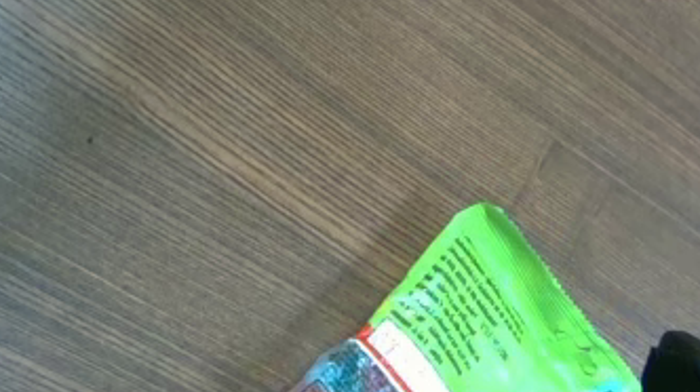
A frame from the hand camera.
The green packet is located 189 mm from the end effector's fingertips.
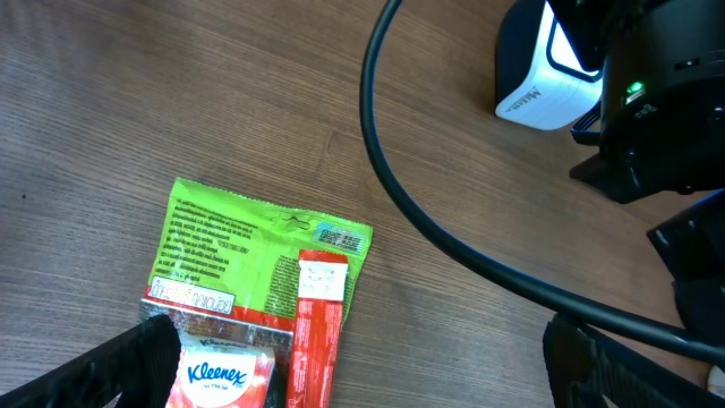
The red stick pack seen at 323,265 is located 153 mm from the end effector's fingertips.
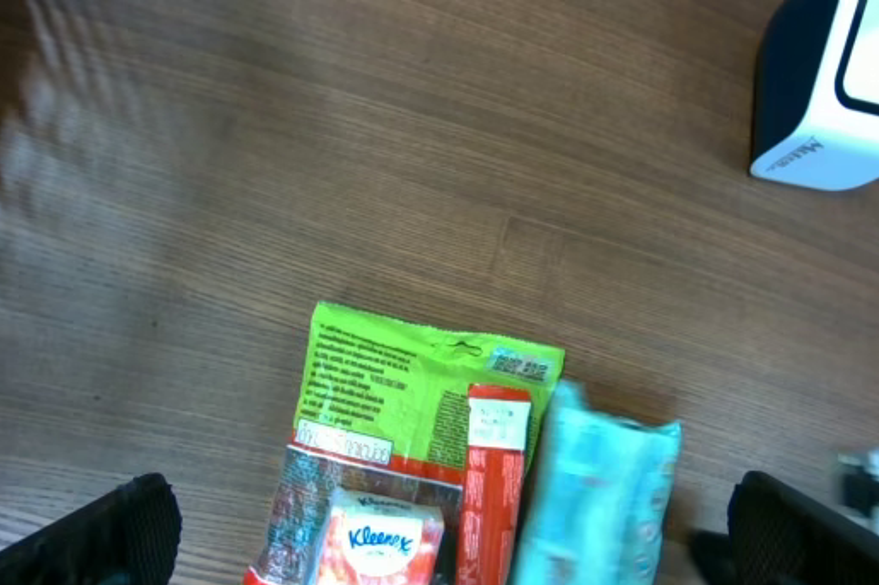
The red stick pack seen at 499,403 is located 196 mm from the end effector's fingertips.
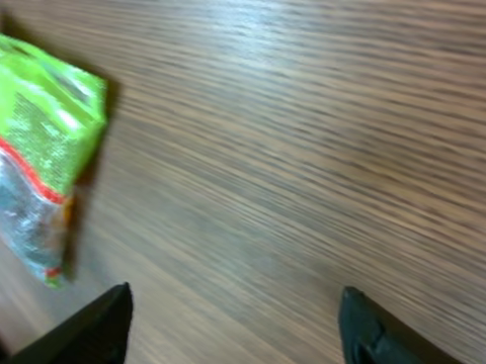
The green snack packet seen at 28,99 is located 182 mm from the end effector's fingertips.
